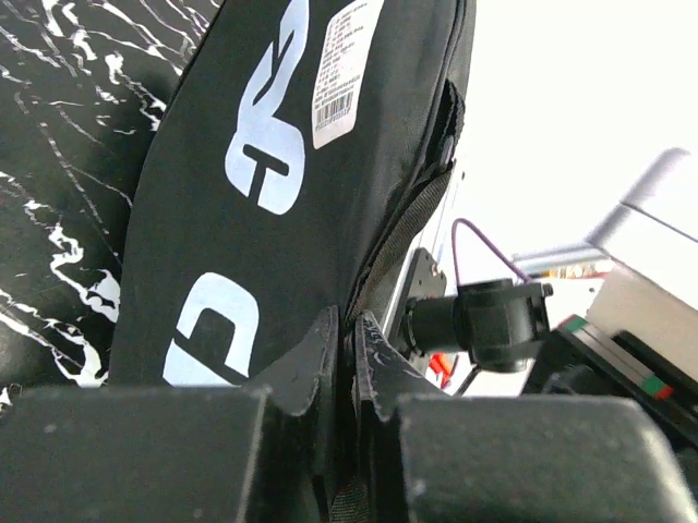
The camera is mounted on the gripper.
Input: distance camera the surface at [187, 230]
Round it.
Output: 21 cm.
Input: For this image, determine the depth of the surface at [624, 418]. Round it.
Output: 3 cm.
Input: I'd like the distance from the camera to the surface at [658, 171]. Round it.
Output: 7 cm.
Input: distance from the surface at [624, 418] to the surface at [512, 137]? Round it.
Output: 66 cm.
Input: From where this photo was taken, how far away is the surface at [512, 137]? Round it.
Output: 63 cm.
